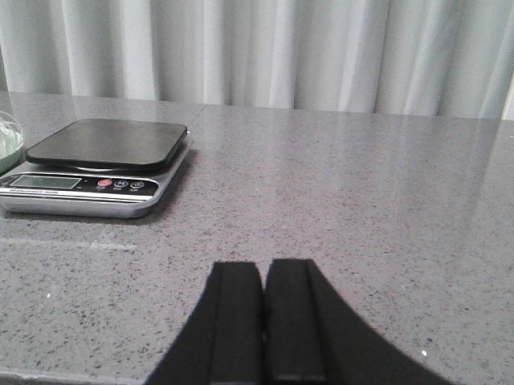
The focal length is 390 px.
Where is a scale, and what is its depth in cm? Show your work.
Pixel: (96, 164)
Edge pixels: (21, 163), (175, 171)
Span in pixels = √((175 − 21)² + (171 − 163)²) = 154 px
True span ≈ 14.9 cm
Distance from the camera = focal length × true span / span in pixels = 390 × 14.9 / 154 = 37.7 cm
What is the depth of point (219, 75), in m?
0.765
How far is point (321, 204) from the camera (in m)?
0.389
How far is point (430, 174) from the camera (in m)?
0.480
